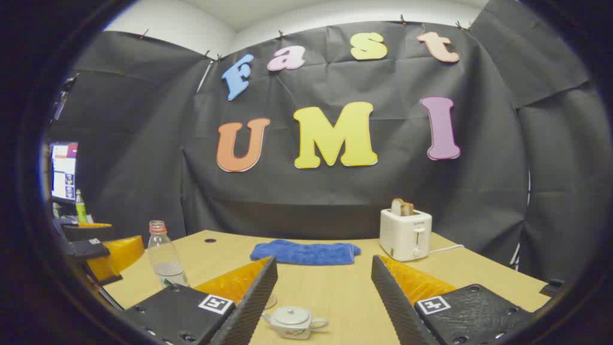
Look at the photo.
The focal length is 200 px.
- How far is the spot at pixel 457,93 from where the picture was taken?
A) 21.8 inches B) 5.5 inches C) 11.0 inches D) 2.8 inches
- A) 21.8 inches
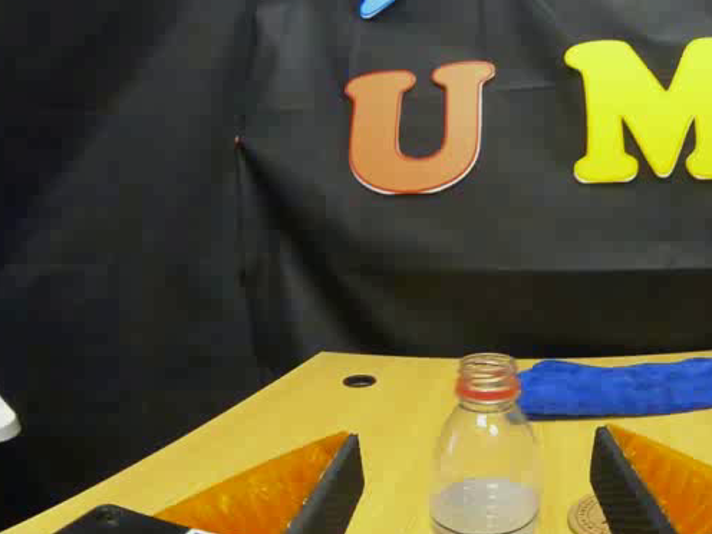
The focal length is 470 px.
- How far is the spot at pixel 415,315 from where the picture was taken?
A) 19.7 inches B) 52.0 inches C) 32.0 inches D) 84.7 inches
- C) 32.0 inches
